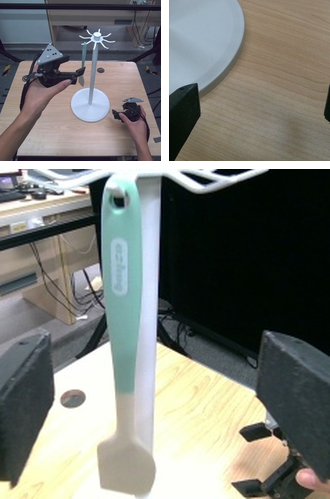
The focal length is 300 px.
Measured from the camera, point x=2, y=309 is seven feet away.
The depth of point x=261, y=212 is four feet.
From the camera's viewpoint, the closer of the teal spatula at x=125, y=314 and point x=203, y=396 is the teal spatula at x=125, y=314.
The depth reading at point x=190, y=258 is five feet.
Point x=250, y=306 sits five feet from the camera.
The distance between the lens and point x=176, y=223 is five feet.
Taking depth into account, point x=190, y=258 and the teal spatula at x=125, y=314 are five feet apart.
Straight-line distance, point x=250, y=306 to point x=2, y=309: five feet.
